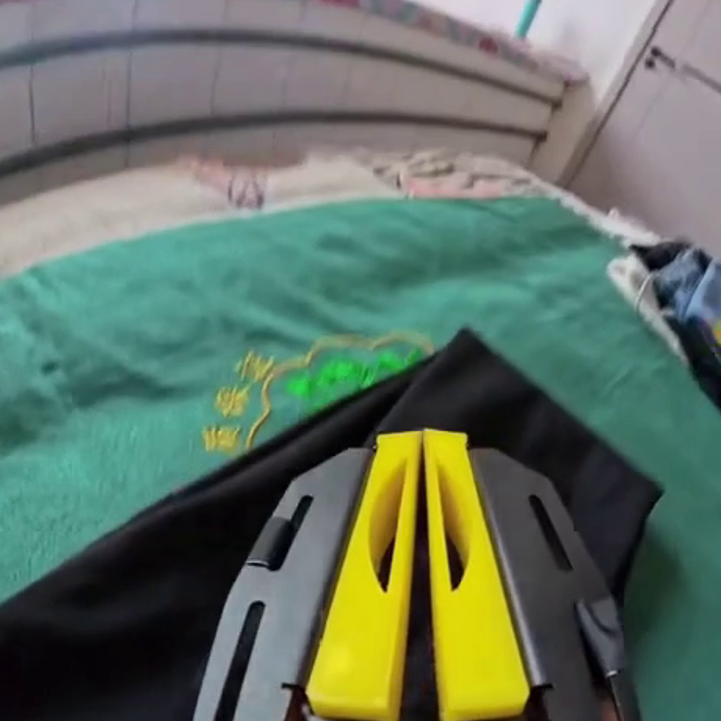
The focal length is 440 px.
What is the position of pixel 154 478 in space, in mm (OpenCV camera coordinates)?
(-172, 90, 339)

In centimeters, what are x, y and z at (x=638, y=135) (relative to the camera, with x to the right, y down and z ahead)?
(163.7, -148.7, 225.9)

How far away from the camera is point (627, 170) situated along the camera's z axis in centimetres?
239.4

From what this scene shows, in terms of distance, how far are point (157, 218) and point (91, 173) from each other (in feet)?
2.558

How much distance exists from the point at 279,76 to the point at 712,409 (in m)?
1.544

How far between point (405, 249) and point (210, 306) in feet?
1.031

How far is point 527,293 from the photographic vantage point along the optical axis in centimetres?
68.4

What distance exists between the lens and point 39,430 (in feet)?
1.148

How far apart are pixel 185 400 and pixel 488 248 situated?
0.575 metres

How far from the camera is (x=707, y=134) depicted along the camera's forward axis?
1951mm

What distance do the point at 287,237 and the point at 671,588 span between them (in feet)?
2.090

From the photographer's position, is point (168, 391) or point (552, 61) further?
point (552, 61)

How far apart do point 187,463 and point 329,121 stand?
161.5cm

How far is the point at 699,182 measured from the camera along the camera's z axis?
6.861 ft

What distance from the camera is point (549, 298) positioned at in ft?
2.282

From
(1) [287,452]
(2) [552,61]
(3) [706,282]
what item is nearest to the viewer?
(1) [287,452]

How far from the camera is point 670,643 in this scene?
0.295 m

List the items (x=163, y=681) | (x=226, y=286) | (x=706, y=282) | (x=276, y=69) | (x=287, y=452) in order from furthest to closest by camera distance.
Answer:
1. (x=276, y=69)
2. (x=706, y=282)
3. (x=226, y=286)
4. (x=287, y=452)
5. (x=163, y=681)

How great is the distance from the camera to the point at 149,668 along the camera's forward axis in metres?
0.218

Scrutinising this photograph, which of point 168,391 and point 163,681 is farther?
point 168,391

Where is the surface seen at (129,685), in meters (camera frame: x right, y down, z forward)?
(-0.153, 0.188, 0.206)

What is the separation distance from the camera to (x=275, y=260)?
1.853 feet
